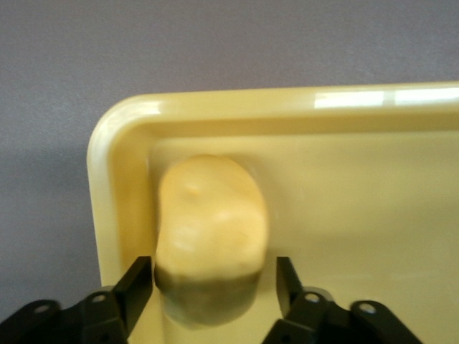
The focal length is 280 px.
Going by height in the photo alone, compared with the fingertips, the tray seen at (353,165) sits higher.
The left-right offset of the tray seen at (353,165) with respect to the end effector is 8.9 cm to the right.
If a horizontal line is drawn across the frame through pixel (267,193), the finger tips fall below it.
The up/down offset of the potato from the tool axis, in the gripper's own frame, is 3.2 cm up.
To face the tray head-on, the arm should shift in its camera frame up.
